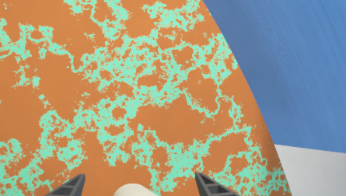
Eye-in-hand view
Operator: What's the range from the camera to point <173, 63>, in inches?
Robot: 14.7 in
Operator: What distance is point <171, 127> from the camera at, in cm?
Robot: 36.5 cm
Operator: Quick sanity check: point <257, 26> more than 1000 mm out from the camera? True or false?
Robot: false
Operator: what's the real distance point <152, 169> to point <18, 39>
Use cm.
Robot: 27.0 cm
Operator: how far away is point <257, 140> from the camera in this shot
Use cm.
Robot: 41.4 cm
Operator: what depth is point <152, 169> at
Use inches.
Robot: 13.9 in
